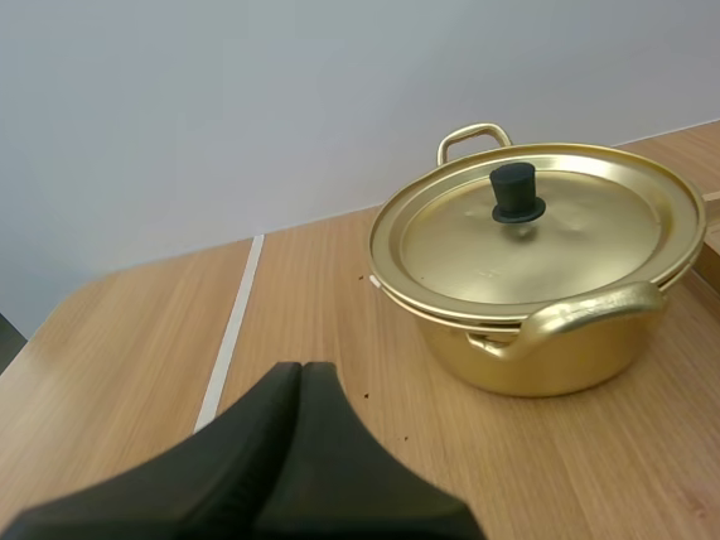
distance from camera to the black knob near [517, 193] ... 9.8 in
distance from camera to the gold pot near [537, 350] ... 7.7 in
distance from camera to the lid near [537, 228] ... 9.7 in
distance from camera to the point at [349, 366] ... 12.4 in
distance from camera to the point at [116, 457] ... 11.8 in
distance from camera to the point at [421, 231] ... 11.3 in
